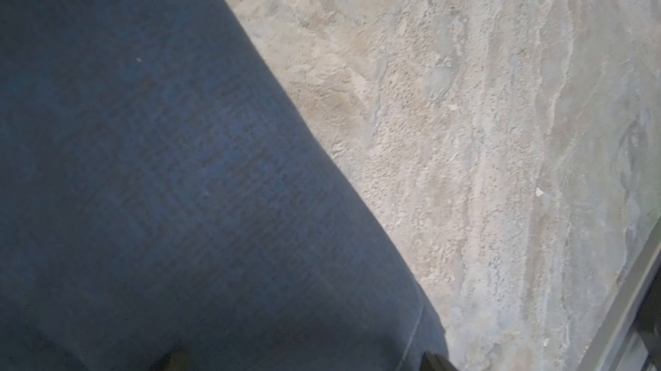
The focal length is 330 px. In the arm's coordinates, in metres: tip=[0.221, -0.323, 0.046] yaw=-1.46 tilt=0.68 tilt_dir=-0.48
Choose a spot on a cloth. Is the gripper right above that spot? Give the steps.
Cloth: pixel (52, 27)
Going straight down, the gripper lands at: (273, 319)
Gap right in the image ≈ -0.069 m
Gap up in the image ≈ 0.088 m
Image right, in the arm's axes = (cos(yaw), sin(yaw)) = (cos(-1.46), sin(-1.46)) = (0.111, -0.994)
Image up, in the arm's axes = (-sin(yaw), cos(yaw)) = (0.994, 0.111)
Move = gap right × image right + gap up × image up = -0.069 × (0.111, -0.994) + 0.088 × (0.994, 0.111) = (0.080, 0.078) m
New position = tip + move = (0.221, -0.323) + (0.080, 0.078) = (0.301, -0.245) m
Length of the move = √(0.080² + 0.078²) = 0.112 m
Lined up (within 0.02 m)? 0.112 ≥ 0.02, so no
